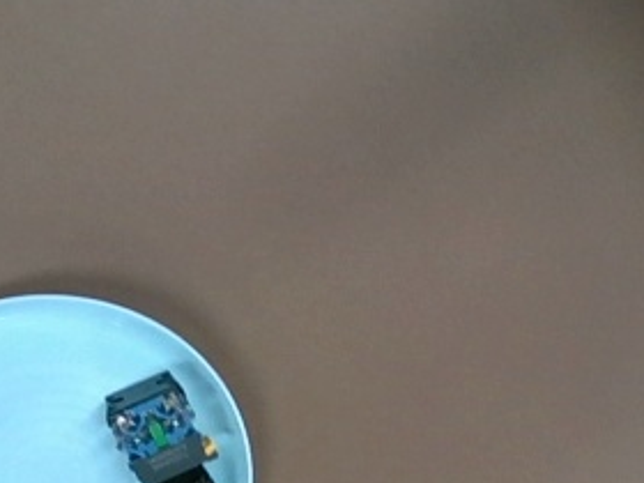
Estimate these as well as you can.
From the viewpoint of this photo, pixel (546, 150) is 17.3 inches away.
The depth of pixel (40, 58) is 14.6 inches.
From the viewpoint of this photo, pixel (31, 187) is 14.9 inches away.
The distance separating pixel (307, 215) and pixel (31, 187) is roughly 4.8 inches.
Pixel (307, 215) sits 16.2 inches from the camera.
